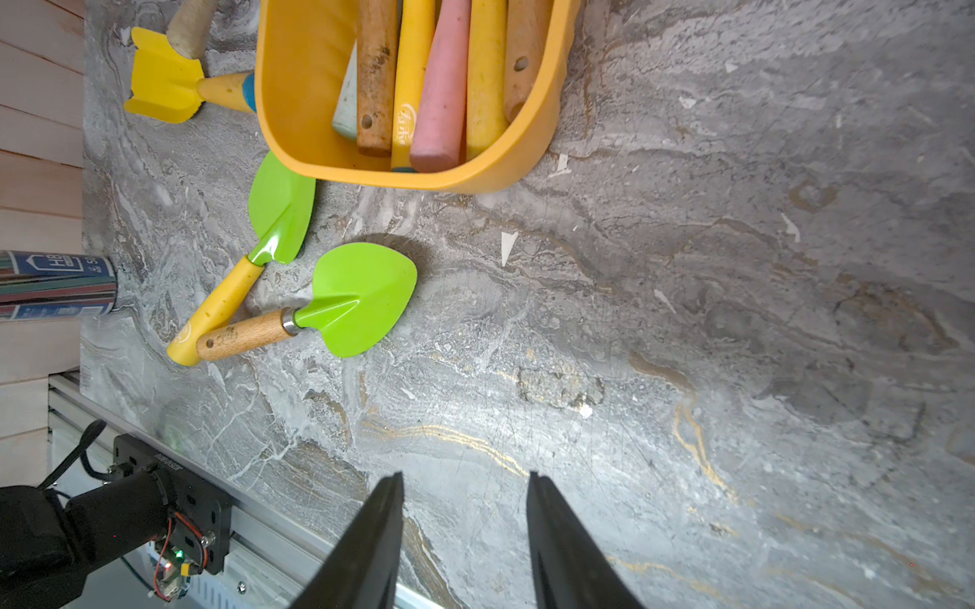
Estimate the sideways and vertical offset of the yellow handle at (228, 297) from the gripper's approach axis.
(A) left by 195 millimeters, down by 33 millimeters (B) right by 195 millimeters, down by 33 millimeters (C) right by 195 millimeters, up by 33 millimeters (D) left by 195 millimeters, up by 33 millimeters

A

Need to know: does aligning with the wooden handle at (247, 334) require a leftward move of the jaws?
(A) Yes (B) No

A

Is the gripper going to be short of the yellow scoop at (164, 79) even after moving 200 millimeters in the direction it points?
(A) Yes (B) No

A

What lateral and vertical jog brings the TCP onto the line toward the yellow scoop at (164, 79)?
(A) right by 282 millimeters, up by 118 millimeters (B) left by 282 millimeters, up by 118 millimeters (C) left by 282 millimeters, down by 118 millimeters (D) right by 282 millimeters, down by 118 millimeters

B

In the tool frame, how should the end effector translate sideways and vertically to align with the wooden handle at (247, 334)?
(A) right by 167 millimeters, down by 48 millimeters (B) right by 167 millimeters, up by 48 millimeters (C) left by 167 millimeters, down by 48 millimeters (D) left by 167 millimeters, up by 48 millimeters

C

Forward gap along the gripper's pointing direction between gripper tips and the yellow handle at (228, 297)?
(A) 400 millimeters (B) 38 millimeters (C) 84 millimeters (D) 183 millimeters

D

